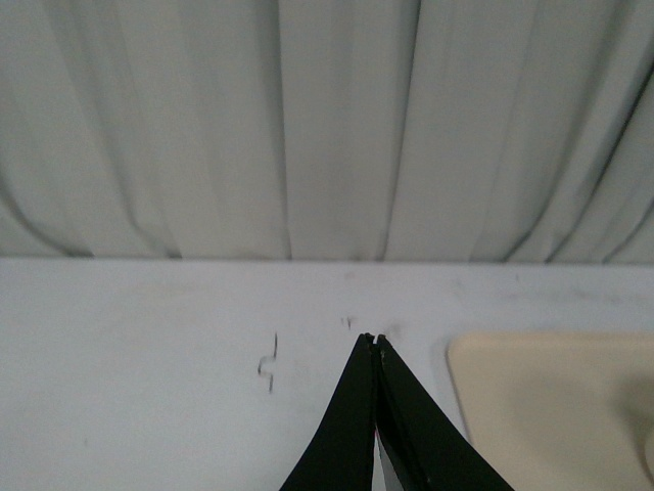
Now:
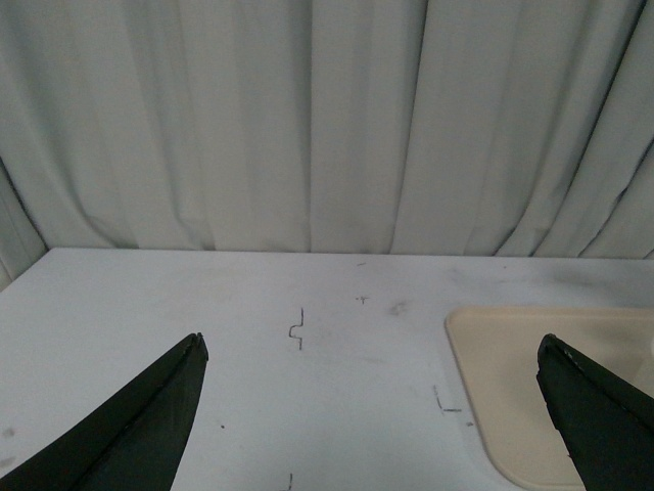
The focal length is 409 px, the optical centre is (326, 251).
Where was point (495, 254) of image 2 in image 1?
[506, 260]
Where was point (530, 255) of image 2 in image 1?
[547, 261]
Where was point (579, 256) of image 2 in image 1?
[605, 262]
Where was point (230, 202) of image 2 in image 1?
[192, 205]
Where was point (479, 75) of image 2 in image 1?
[493, 48]
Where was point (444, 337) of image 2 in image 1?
[444, 372]
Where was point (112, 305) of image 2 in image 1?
[52, 331]
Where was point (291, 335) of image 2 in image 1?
[261, 370]
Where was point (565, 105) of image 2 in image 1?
[600, 87]
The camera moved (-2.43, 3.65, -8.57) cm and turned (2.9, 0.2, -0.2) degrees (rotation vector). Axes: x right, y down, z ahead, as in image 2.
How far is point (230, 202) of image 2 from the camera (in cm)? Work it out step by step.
In image 1: (192, 205)
Lens distortion: small
Corrected for the turn = (192, 205) rotated by (-2.9, -0.2, 0.2) degrees = (191, 225)
Parallax in x = 191 - 230 = -39 px
Pixels from centre = 191 - 326 = -135 px
Depth = (focal length * move right - pixels from centre * move ahead) / parallax = (409 * (-2.43) - (-135) * (-8.57)) / (-39) = (-993.87 - 1156.95) / (-39) = -2150.82 / (-39) = 55.1 cm
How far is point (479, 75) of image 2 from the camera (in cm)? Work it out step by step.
In image 1: (493, 48)
Lens distortion: small
Corrected for the turn = (493, 48) rotated by (-2.9, -0.2, 0.2) degrees = (488, 74)
Parallax in x = 488 - 479 = 9 px, too small to triangulate
Estimated depth ≈ 44.3 cm
